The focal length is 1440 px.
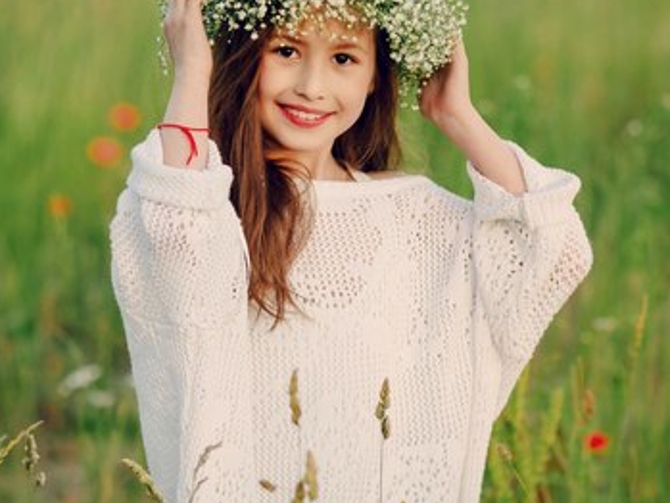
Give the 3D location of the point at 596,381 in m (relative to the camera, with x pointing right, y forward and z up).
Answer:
(0.53, 2.97, -0.27)

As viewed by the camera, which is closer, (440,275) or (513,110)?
(440,275)

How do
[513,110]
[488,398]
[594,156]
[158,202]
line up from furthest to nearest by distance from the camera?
[594,156] > [513,110] > [488,398] > [158,202]

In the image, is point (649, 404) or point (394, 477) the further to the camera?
point (649, 404)

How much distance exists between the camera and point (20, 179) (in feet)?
13.1

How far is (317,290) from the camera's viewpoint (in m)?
2.05

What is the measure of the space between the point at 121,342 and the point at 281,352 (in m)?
1.75

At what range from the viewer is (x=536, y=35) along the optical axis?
200 inches

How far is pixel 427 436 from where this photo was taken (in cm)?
210

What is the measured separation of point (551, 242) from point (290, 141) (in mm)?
403

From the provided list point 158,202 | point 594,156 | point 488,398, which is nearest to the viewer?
point 158,202

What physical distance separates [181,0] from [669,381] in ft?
4.53

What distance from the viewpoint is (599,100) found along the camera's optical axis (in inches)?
194

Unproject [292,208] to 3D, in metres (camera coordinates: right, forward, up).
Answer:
(-0.06, 2.07, 0.06)

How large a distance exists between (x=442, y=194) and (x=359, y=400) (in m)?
0.35

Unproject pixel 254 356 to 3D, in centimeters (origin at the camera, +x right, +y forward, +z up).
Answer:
(-11, 203, -15)

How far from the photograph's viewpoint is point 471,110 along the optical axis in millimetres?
2137

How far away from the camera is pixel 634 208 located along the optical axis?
3.39 metres

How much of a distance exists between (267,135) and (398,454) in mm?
505

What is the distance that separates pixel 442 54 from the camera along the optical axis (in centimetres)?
211

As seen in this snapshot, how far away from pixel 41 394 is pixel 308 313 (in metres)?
1.66

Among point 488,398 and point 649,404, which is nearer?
point 488,398

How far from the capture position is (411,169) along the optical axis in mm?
2612
